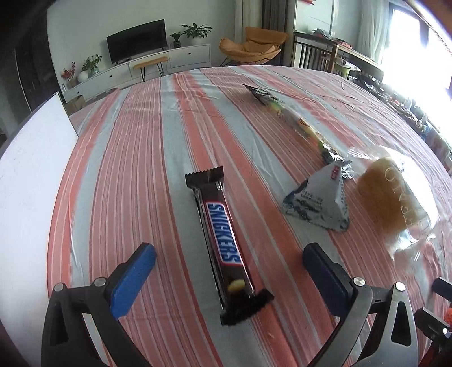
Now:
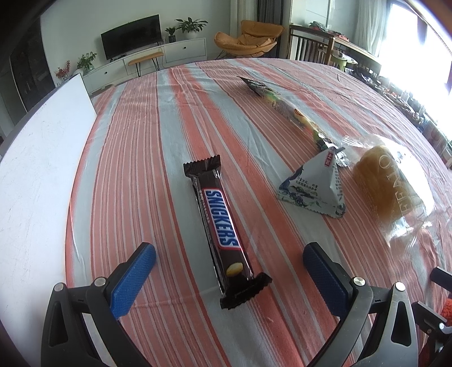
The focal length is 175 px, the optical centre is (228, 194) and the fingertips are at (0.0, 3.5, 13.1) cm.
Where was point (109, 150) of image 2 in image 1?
[110, 155]
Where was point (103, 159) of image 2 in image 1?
[104, 164]
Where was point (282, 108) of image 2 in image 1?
[286, 118]
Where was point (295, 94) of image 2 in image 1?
[299, 102]
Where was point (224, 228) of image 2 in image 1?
[226, 243]
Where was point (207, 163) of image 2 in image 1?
[210, 174]
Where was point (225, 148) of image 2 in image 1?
[228, 158]
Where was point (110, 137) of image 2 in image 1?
[111, 142]
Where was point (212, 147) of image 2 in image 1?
[215, 156]
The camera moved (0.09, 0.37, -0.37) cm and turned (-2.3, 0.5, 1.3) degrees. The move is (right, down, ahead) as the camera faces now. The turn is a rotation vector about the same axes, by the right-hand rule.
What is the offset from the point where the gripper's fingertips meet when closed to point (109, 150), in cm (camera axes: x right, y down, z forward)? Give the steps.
Same point in image 1: (110, 155)
Lens distortion: too large to triangulate
Depth ~ 17.5 cm
Right of the camera ~ -14.9 cm
Down from the camera ~ -5.5 cm
From the fingertips = (right, down, depth) - fingertips = (-14.9, -5.5, 17.5) - (0.0, 3.5, 13.1) = (-14.9, -9.0, 4.4) cm
If I closed now, would that point be between the fingertips? no
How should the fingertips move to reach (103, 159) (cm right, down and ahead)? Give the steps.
Same point in image 1: (104, 164)
Lens distortion: too large to triangulate
Depth ~ 16.6 cm
Right of the camera ~ -15.0 cm
Down from the camera ~ -4.1 cm
From the fingertips = (right, down, depth) - fingertips = (-15.0, -4.1, 16.6) - (0.0, 3.5, 13.1) = (-15.0, -7.6, 3.5) cm
If I closed now, would that point be between the fingertips? no
